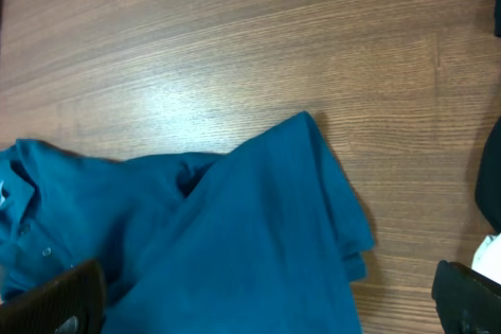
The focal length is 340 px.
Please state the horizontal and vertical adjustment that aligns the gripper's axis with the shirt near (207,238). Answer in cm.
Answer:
Left: 7.1 cm; down: 15.0 cm
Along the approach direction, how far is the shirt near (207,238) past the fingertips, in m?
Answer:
0.203 m
